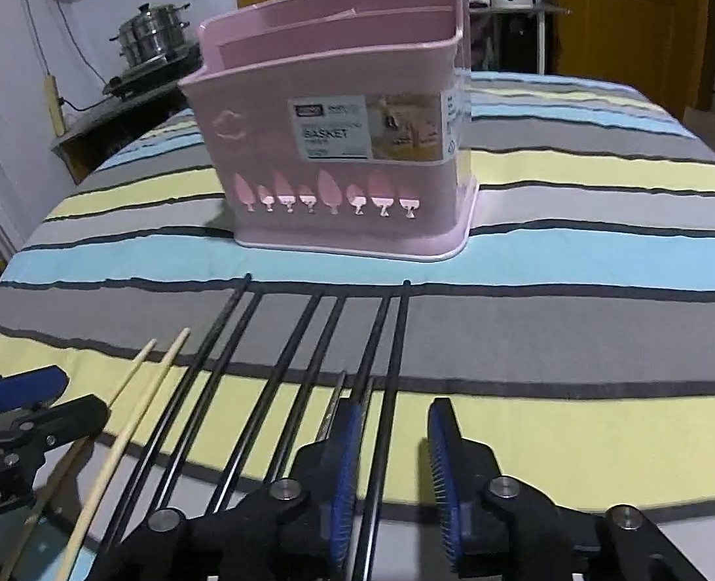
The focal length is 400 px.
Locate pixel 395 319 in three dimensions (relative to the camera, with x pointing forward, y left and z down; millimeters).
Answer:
(181, -17, 13)

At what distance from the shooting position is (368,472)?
0.13 meters

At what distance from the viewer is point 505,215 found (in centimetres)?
22.0

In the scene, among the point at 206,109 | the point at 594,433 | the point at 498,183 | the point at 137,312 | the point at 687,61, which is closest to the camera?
the point at 594,433

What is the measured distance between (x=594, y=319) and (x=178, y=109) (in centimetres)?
143.7

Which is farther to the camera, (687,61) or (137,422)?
(687,61)

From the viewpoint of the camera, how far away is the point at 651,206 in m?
0.20

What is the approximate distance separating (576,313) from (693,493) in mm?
95

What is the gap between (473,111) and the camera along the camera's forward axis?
0.34 metres

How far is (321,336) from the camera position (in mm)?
183

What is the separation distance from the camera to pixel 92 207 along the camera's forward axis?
36.4 centimetres

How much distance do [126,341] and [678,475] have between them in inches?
10.83

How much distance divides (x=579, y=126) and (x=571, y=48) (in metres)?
1.33

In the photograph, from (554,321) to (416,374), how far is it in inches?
2.59

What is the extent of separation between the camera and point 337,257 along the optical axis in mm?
220

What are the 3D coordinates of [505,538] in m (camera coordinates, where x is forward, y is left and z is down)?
(0.063, -0.027, 0.047)

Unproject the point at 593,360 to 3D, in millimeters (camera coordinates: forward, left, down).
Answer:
(143, -96, 28)

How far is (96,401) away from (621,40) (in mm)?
1872

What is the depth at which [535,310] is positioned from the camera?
168 millimetres

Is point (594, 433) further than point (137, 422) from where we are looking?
No

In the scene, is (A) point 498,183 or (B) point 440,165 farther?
(A) point 498,183

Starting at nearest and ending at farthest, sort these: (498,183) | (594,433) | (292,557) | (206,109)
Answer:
(292,557), (594,433), (206,109), (498,183)

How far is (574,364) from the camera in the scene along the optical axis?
0.14m
